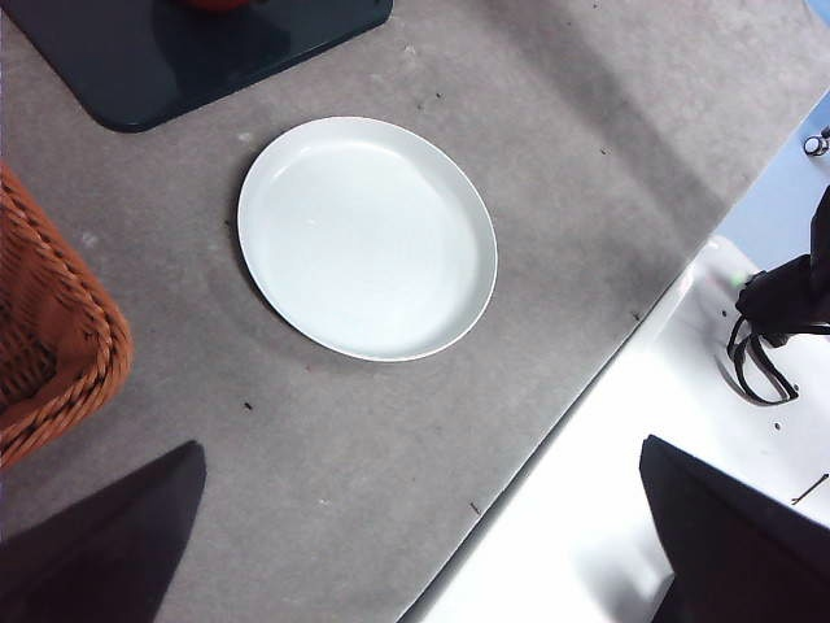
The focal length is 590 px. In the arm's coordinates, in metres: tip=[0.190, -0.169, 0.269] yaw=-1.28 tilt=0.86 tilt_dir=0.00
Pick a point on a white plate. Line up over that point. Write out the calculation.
White plate: pixel (367, 236)
Where the gripper would land: (289, 548)
Error right in the image ≈ 0.034 m
Error up in the image ≈ 0.208 m
Image right, in the arm's axes = (cos(yaw), sin(yaw)) = (cos(-1.28), sin(-1.28)) = (0.287, -0.958)
Image up, in the arm's axes = (-sin(yaw), cos(yaw)) = (0.958, 0.287)
Move = error right × image right + error up × image up = 0.034 × (0.287, -0.958) + 0.208 × (0.958, 0.287) = (0.209, 0.027) m
Goal = tip + move = (0.190, -0.169) + (0.209, 0.027) = (0.399, -0.142) m
Distance to move = √(0.209² + 0.027²) = 0.211 m
Lined up already (within 0.02 m)? 0.211 ≥ 0.02, so no
